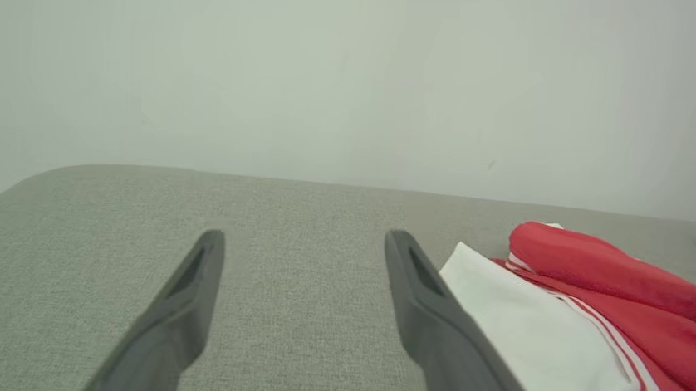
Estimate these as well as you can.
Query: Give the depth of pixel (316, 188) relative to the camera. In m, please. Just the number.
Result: 0.47
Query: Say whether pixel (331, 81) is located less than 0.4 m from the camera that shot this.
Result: no
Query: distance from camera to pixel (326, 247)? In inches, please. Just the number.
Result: 14
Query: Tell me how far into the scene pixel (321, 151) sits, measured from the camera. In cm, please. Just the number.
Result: 65
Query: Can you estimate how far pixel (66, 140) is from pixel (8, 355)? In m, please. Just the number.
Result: 0.49
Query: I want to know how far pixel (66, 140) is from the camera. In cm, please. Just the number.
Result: 60
